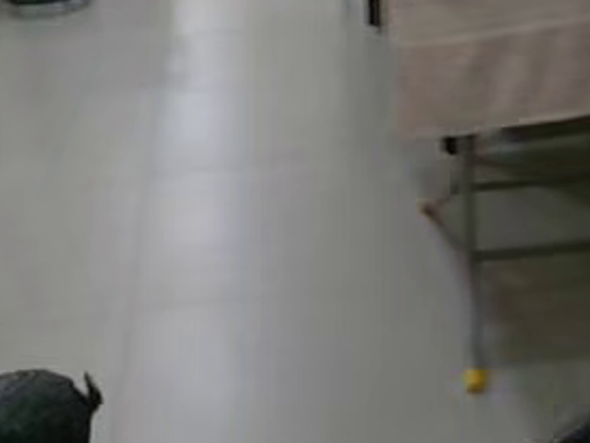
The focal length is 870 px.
Operator: does point (412, 84) exceed 400 millimeters in distance from the camera
Robot: Yes
Operator: How far away does point (461, 82) sit from the point where this was shot (mm)?
Robot: Around 868 millimeters
Operator: Let me know the depth of point (528, 31). Use mm.
Robot: Around 849 millimeters
Operator: What is the true 3D distance from point (571, 46) to point (567, 52) (mm)?
Robot: Around 7 millimeters
Operator: Let me check the distance from point (412, 84) to point (487, 119). Use mm.
Robot: Around 87 millimeters
Operator: Find the depth of point (530, 93). Use mm.
Robot: Around 878 millimeters
